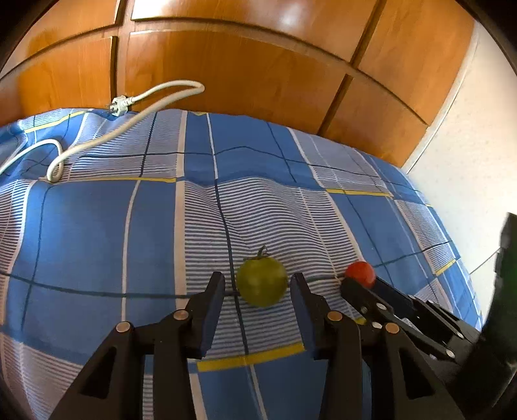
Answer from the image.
Sweeping the green tomato at (262, 276) closer to the red tomato at (361, 271): fingers go on which side of the green tomato at (262, 276), left or right, in the camera view?

left

If you stuck a marker halfway between the green tomato at (262, 276) and the red tomato at (361, 271), which side of the marker would the green tomato at (262, 276) be on, left or right?

left

